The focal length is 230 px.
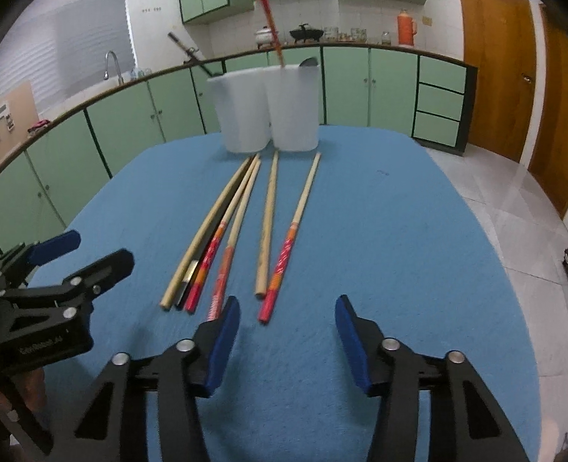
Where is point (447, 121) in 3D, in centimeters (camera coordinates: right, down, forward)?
(122.9, -84.6, 129.0)

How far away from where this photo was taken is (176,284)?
0.510 ft

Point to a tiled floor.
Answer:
(514,209)

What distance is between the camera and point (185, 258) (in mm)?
173

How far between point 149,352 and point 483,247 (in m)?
0.280

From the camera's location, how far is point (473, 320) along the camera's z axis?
10.9 centimetres

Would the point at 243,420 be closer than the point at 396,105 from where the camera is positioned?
Yes

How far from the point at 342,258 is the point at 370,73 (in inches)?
70.14

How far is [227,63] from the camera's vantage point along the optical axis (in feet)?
5.596

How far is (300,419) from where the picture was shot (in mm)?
88

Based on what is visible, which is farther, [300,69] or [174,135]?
[174,135]

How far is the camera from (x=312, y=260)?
16.6cm

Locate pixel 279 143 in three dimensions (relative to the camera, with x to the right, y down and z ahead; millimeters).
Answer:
(-6, -124, 314)

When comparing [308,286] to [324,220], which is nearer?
[308,286]

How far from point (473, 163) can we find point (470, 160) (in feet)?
0.121

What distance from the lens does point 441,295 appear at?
129 millimetres

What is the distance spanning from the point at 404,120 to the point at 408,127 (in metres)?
0.064

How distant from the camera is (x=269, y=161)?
29.6 cm
